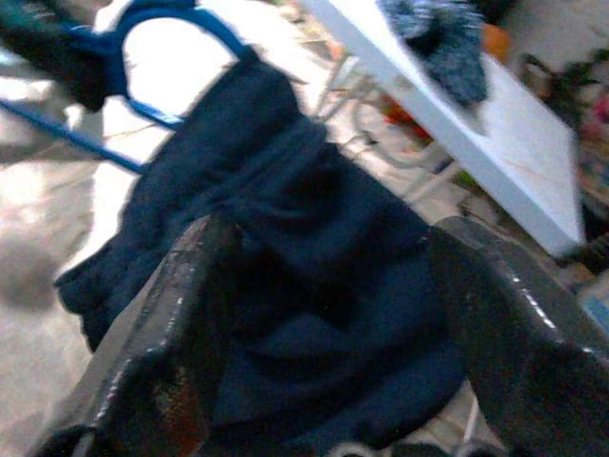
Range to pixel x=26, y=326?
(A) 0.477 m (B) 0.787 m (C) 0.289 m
B
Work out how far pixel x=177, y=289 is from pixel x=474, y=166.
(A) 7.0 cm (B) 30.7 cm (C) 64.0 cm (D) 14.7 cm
C
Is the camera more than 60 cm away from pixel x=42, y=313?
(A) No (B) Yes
B
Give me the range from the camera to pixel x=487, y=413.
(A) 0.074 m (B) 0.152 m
A
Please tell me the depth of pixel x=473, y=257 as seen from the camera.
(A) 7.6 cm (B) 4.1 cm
A
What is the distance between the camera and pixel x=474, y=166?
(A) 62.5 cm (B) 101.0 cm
A
